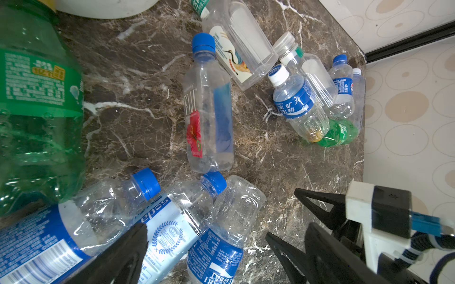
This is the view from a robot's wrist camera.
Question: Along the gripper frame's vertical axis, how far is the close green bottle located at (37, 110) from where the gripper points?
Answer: For the arm to point straight at the close green bottle located at (37, 110), its up/down shift in the tool frame is 5.7 centimeters up.

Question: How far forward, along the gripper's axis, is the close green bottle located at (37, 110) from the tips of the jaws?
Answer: In the gripper's forward direction, the gap from the tips to the close green bottle located at (37, 110) measures 4.7 centimeters.

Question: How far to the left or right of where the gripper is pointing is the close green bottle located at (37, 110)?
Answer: Laterally, the close green bottle located at (37, 110) lies away from the gripper tips by 12.8 centimeters left.

